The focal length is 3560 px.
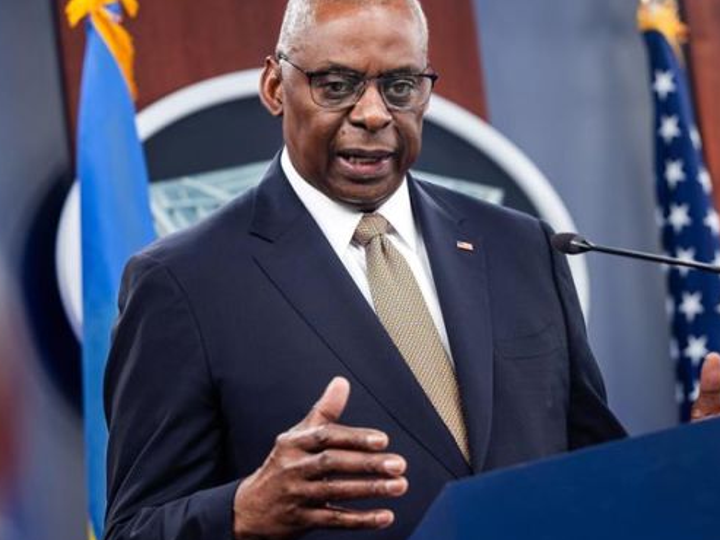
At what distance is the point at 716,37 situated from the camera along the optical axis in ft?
42.2

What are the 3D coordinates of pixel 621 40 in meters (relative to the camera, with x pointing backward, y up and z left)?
(-12.61, 0.82, -0.93)

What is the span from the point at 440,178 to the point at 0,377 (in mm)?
9813

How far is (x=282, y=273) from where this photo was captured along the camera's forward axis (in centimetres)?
589

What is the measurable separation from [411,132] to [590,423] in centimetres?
65

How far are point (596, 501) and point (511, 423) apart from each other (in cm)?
251

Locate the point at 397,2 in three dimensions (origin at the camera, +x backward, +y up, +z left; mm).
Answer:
(-6313, 475, -67)

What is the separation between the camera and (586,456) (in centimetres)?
320

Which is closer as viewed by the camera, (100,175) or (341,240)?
(341,240)

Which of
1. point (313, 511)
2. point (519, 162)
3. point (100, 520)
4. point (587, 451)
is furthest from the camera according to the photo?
point (519, 162)

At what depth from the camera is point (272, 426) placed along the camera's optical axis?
18.2ft

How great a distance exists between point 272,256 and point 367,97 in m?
0.45

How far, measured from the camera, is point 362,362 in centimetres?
565

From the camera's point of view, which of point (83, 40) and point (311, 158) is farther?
point (83, 40)

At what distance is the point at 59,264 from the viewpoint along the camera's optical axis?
10404 millimetres

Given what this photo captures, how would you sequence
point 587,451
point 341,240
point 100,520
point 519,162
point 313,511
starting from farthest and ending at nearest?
point 519,162 → point 100,520 → point 341,240 → point 313,511 → point 587,451

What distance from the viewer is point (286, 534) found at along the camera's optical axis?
15.4ft

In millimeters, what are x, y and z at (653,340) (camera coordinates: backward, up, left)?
(-12369, -246, -1020)

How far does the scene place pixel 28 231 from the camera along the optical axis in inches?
417

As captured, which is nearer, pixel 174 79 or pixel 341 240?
pixel 341 240

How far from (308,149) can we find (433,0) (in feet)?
19.6

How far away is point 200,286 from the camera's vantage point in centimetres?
580

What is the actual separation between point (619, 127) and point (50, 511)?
3.05 metres
